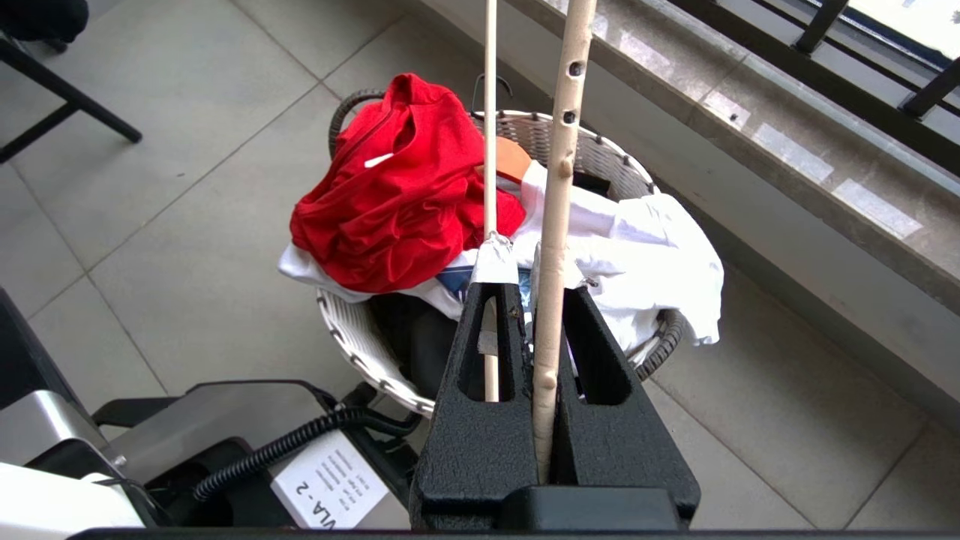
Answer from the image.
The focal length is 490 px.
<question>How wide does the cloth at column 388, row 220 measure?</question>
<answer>20.7 centimeters.</answer>
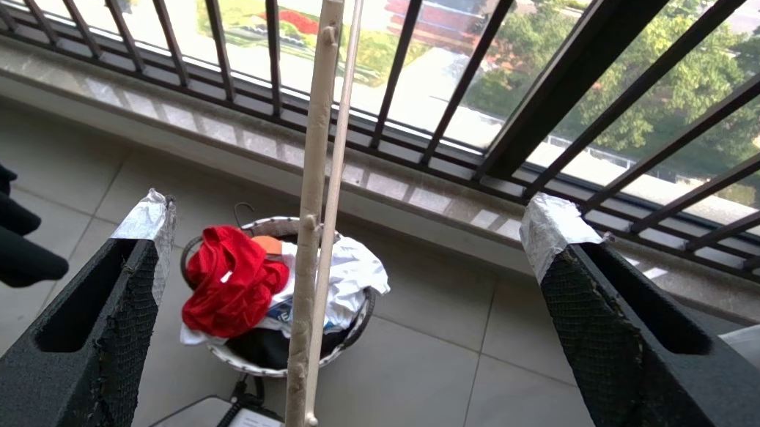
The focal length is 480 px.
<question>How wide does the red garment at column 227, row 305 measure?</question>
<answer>19.4 centimeters.</answer>
